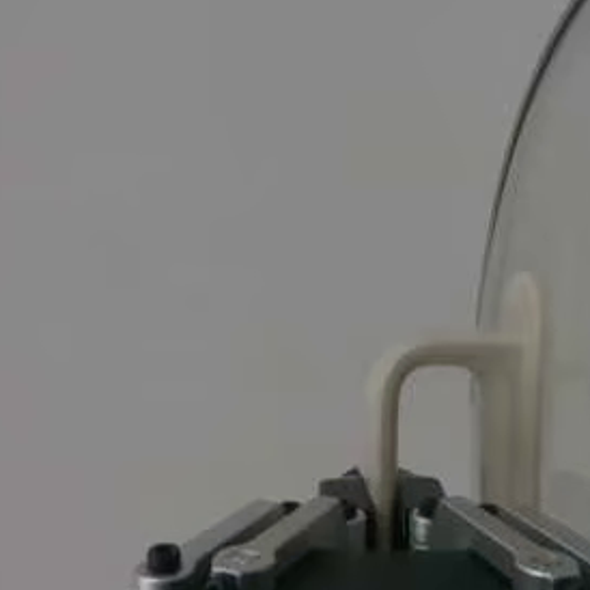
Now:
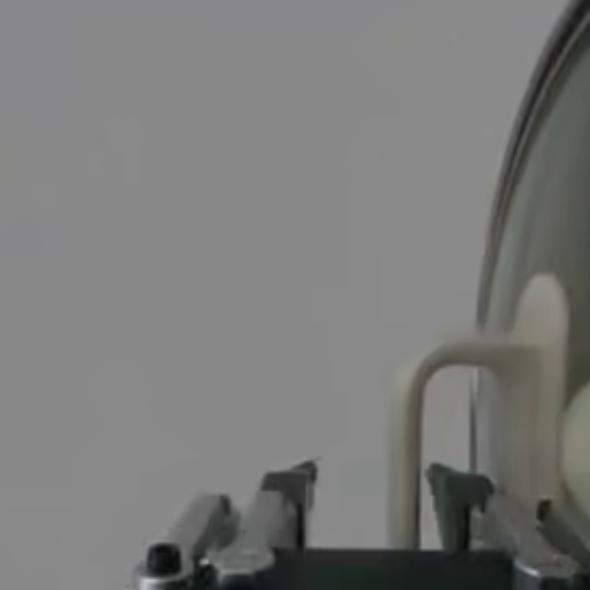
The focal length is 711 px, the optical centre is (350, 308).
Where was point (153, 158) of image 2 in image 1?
[242, 138]
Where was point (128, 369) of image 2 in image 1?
[212, 352]
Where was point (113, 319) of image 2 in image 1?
[198, 301]
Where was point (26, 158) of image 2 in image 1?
[117, 137]
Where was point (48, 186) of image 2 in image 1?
[137, 165]
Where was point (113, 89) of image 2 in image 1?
[203, 68]
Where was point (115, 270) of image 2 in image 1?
[201, 251]
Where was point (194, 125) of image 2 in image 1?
[284, 106]
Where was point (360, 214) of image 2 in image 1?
[450, 196]
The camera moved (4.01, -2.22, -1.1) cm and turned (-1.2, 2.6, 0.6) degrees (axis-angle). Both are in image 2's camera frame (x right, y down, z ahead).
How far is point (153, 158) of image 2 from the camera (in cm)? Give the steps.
Match in image 1: (242, 138)
Lens distortion: small
Without the rotation = (242, 138) rotated by (1.2, -2.6, -0.6) degrees = (206, 122)
Parallax in x = 206 - 153 = 53 px
Pixels from centre = 206 - 350 = -144 px
Depth = (focal length × move right - pixels from centre × move ahead) / parallax = (711 × 4.01 - (-144) × (-1.1)) / 53 = (2851.11 - 158.4) / 53 = 2692.71 / 53 = 50.8 cm
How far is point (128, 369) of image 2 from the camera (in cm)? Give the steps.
Match in image 1: (212, 352)
Lens distortion: small
Without the rotation = (212, 352) rotated by (1.2, -2.6, -0.6) degrees = (179, 339)
Parallax in x = 179 - 128 = 51 px
Pixels from centre = 179 - 350 = -171 px
Depth = (focal length × move right - pixels from centre × move ahead) / parallax = (711 × 4.01 - (-171) × (-1.1)) / 51 = (2851.11 - 188.1) / 51 = 2663.01 / 51 = 52.2 cm
